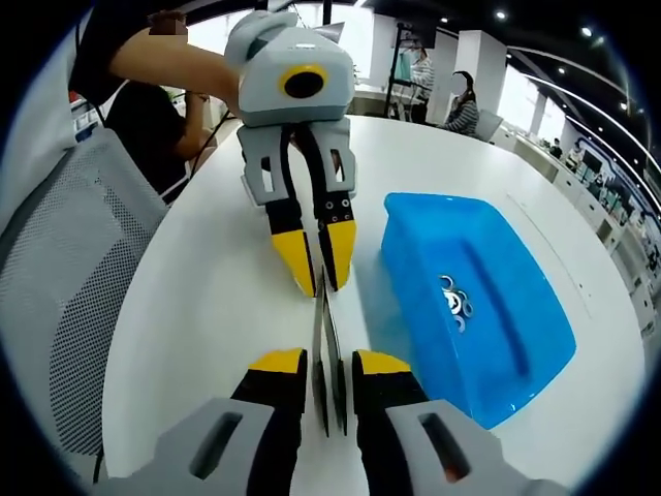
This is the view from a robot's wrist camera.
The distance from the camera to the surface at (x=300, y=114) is 12.6 cm.
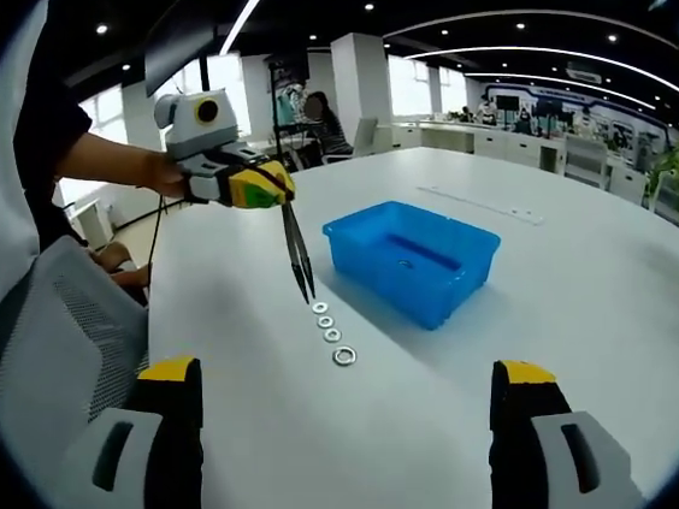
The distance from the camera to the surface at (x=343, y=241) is 26.6 cm.
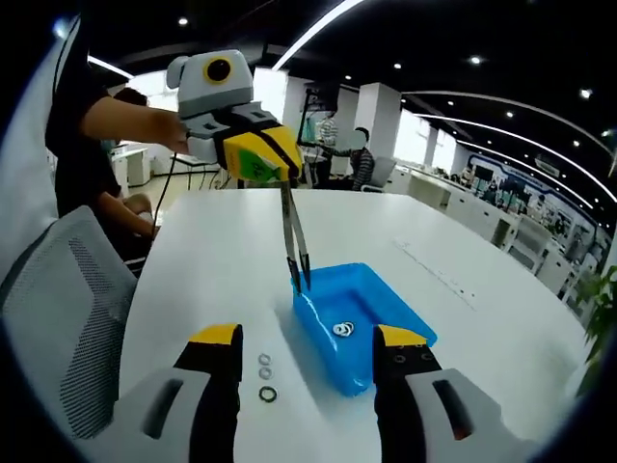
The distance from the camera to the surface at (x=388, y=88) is 329.7 cm.
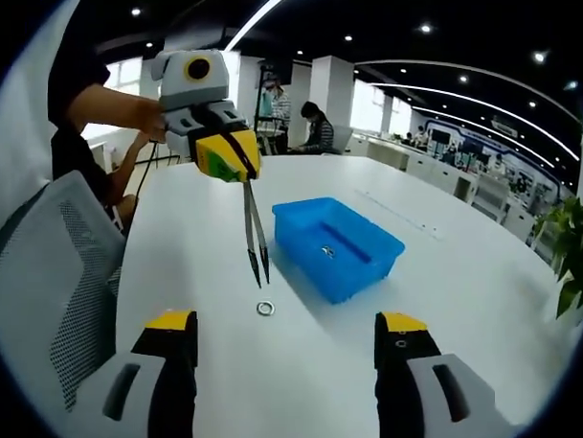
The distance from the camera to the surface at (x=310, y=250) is 23.2 cm.
